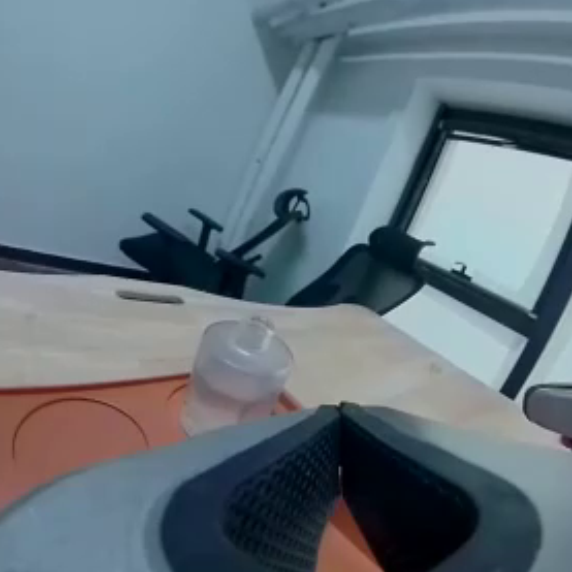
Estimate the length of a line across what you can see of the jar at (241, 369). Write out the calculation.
Real span: about 7.3 cm
Endpoints: (189, 382), (292, 357)
Span in the image = sqrt((292 - 189)^2 + (382 - 357)^2) = 106 px
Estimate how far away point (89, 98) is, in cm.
136.9
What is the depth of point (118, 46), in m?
1.35
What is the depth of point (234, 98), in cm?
192.1
